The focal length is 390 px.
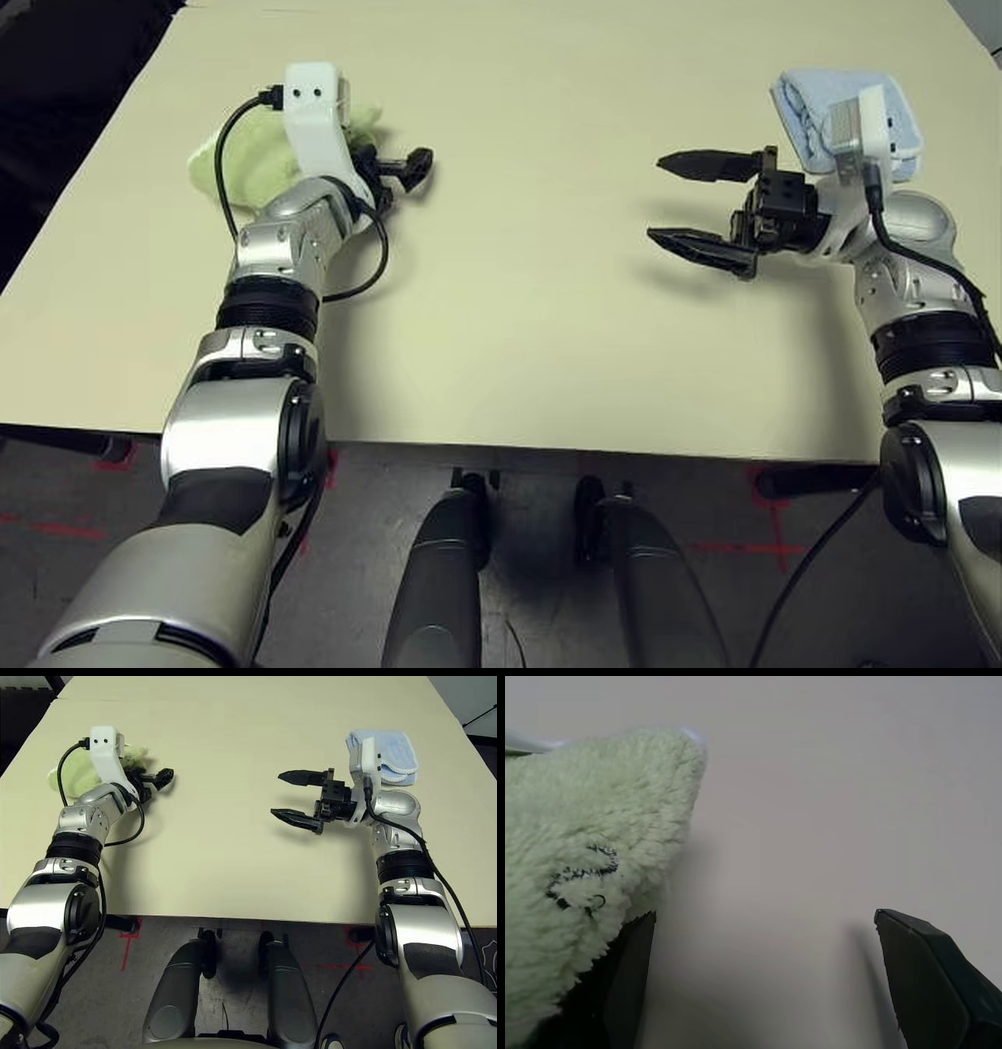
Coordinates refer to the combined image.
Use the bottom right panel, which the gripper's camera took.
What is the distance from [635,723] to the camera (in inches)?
7.96

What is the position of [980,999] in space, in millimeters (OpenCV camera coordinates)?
(44, 27, 78)

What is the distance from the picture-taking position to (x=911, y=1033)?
0.322ft

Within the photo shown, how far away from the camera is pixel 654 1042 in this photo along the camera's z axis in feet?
0.389

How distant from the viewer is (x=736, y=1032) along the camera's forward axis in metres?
0.123

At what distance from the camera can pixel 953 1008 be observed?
0.080m

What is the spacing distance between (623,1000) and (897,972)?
72mm

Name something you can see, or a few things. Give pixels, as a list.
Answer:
- towel [529, 878]

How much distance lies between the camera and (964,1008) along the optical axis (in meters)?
0.077

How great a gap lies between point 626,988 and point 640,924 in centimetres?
1.9

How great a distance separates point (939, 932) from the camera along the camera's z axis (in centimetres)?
10.0

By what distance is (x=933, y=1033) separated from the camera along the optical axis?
3.42 inches

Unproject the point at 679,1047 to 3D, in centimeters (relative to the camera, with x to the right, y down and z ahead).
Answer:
(-2.3, 5.8, 11.9)

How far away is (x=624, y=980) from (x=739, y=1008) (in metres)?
0.050
